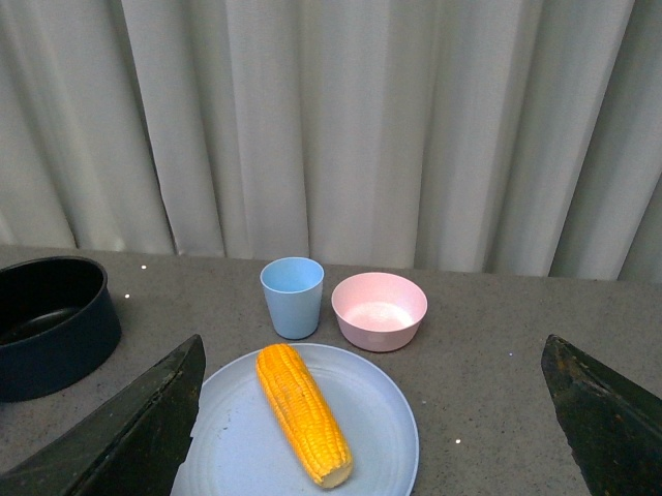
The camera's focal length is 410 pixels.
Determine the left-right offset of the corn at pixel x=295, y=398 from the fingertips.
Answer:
left 4.2cm
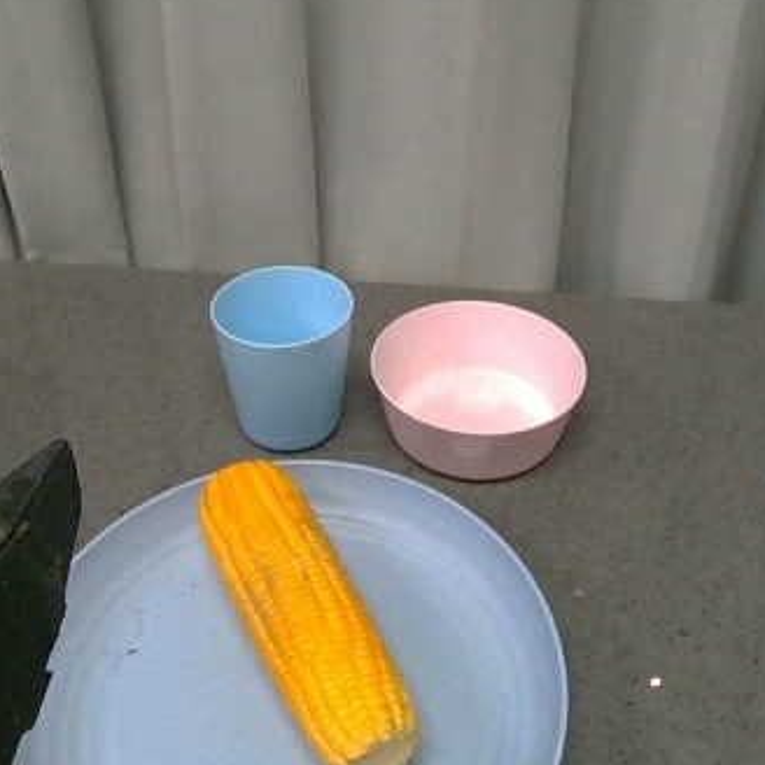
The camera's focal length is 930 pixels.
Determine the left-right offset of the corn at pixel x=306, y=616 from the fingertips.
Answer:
left 3.3cm
